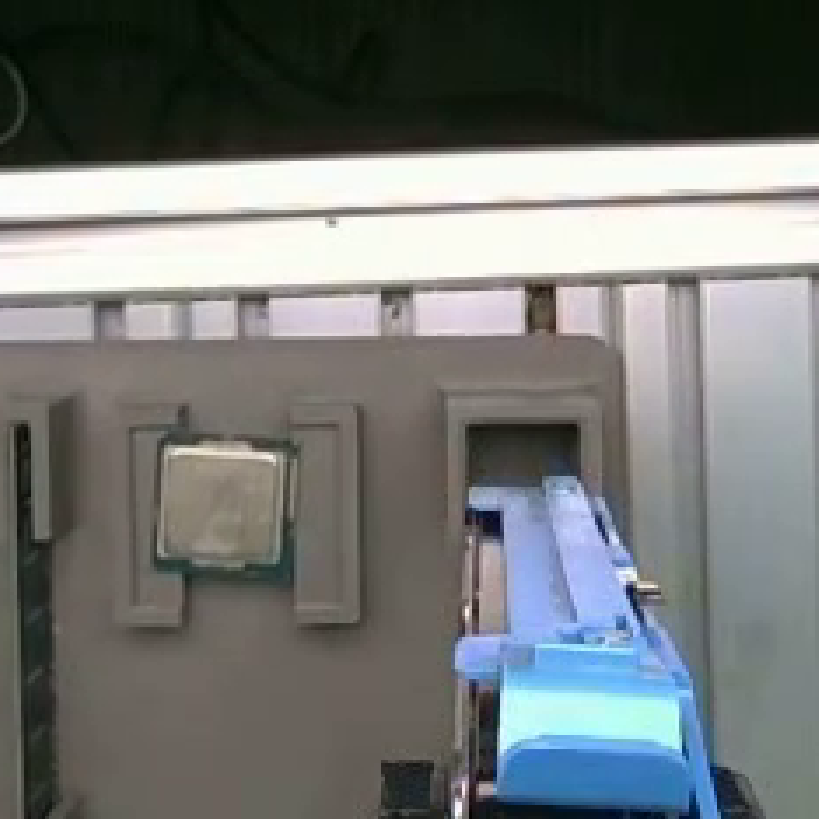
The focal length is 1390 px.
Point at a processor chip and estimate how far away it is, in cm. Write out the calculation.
Location: (225, 491)
Endpoints: (159, 505), (292, 505)
Span in the image = 292 - 159 = 133 px
True span ≈ 3.5 cm
Depth = focal length * true span / span in the image = 1390 * 3.5 / 133 = 36.6 cm
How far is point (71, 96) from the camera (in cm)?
121.3
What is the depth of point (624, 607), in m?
0.171
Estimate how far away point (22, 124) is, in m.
1.212
